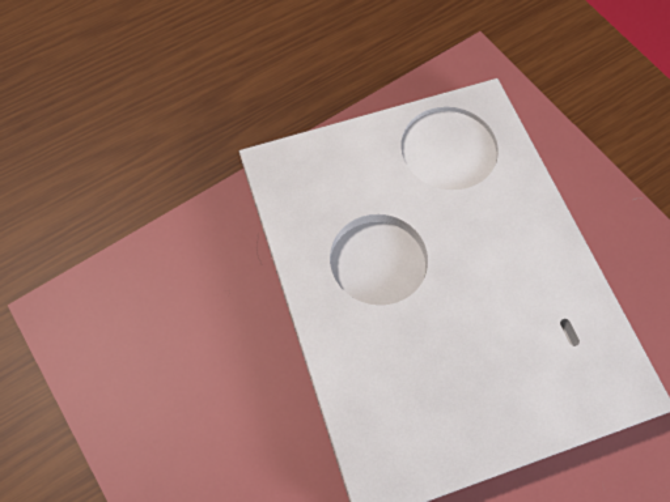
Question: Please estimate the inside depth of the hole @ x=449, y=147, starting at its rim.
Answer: Around 0.4cm.

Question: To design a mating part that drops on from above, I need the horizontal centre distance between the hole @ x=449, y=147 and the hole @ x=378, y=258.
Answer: Around 7.0cm.

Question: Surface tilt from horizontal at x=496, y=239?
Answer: Around 0°.

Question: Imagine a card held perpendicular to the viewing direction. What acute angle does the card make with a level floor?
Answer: Around 23°.

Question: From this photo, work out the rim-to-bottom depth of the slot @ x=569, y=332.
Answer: Around 0.8cm.

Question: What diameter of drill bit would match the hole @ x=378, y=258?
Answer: Around 4.5cm.

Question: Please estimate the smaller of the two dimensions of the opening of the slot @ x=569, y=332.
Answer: Around 0.5cm.

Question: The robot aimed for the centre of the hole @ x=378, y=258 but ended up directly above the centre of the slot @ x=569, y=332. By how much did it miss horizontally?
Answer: Around 8.9cm.

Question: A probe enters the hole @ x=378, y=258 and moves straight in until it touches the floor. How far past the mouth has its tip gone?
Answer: Around 0.9cm.

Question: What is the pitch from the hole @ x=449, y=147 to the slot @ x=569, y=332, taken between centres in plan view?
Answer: Around 10.5cm.

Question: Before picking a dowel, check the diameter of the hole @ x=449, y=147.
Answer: Around 4.8cm.

